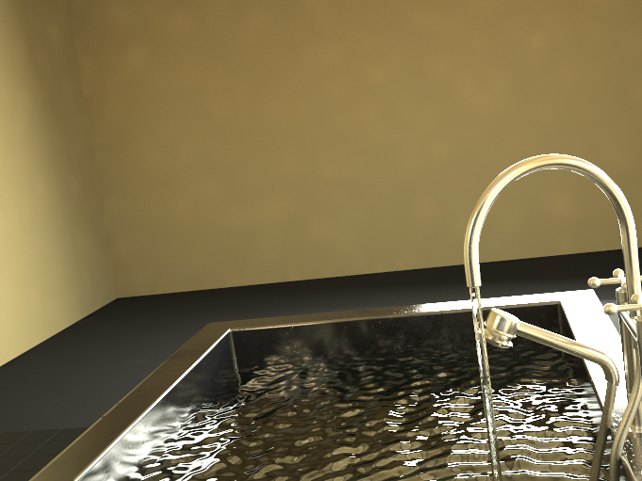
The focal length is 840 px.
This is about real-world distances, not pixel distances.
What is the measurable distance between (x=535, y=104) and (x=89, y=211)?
356cm

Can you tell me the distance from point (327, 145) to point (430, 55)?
1.03 metres

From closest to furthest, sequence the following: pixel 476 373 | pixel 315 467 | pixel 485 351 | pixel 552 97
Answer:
pixel 485 351, pixel 315 467, pixel 476 373, pixel 552 97

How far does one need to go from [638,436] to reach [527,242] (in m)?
5.13

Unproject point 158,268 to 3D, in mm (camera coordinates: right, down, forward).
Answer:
(-1345, 234, 6905)

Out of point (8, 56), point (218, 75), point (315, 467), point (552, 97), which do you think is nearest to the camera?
point (315, 467)

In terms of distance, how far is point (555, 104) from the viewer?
611 cm

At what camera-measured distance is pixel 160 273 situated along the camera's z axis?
691cm

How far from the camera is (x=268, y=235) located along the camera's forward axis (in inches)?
263

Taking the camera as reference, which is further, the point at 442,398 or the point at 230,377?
the point at 230,377

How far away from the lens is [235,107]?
655 centimetres

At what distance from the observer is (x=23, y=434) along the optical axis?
3.96 metres

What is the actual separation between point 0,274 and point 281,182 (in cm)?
225

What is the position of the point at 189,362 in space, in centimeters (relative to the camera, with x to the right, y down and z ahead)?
(-32, 30, 205)

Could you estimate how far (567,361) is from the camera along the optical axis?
203 cm

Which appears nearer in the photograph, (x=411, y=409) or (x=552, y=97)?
(x=411, y=409)

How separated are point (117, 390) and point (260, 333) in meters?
2.40

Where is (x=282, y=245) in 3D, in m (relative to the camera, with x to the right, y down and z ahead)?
(-0.31, 0.04, 6.68)

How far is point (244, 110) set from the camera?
21.4 ft

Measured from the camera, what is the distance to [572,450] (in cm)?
156

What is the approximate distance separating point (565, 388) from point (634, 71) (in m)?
4.70

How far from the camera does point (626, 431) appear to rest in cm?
125

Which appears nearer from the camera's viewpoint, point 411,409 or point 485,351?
point 485,351
